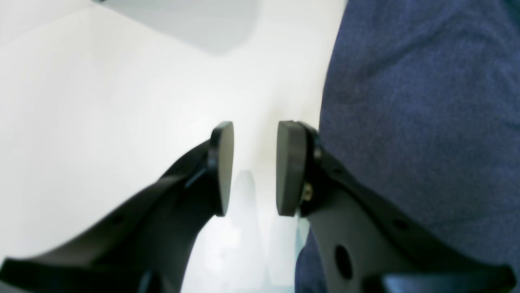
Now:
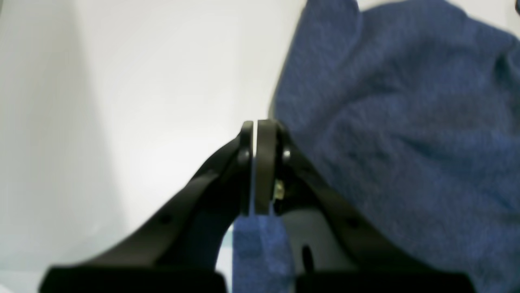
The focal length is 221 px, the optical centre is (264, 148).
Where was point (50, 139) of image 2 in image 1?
out of view
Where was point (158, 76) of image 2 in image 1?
out of view
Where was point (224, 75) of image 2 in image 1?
out of view
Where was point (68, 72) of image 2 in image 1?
out of view
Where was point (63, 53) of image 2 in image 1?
out of view
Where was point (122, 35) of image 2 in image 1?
out of view
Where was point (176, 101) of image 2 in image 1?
out of view
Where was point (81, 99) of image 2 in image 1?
out of view
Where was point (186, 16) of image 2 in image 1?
out of view
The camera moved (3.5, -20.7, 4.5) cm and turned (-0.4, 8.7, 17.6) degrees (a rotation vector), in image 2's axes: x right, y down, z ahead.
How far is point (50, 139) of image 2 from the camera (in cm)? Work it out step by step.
In image 1: out of view, so can't triangulate
Depth ≈ 18.0 cm
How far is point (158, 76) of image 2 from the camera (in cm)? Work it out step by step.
In image 1: out of view, so can't triangulate
Depth ≈ 19.0 cm
